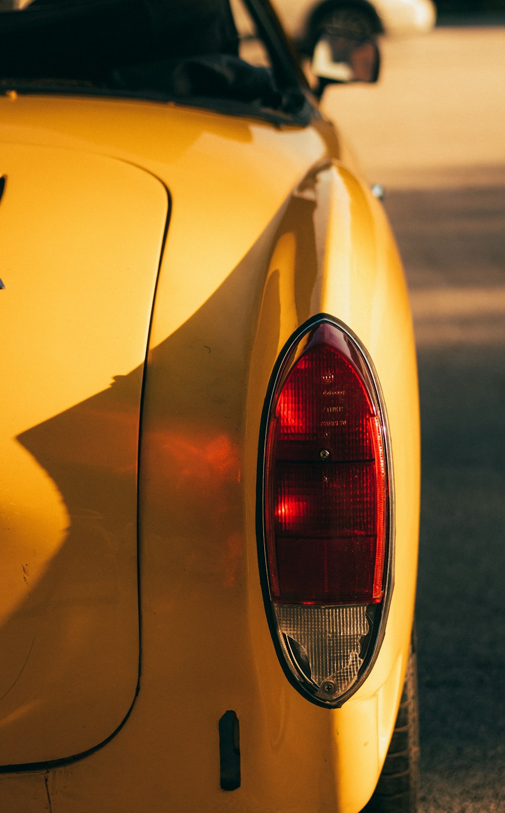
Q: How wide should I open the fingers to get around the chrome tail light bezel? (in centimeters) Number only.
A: 10.6
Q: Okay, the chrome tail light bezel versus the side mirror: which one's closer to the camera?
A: chrome tail light bezel
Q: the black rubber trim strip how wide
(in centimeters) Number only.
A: 1.6
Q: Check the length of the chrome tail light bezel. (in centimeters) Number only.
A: 31.1
